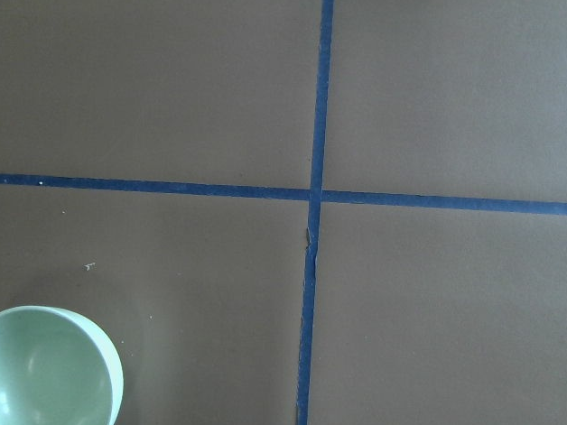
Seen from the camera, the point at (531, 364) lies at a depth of 34.5 centimetres.
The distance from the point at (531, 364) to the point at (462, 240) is 11.6 centimetres.
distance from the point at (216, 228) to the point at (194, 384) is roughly 13.8 centimetres
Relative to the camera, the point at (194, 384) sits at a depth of 36.7 centimetres.
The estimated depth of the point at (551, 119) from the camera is 35.1 centimetres.
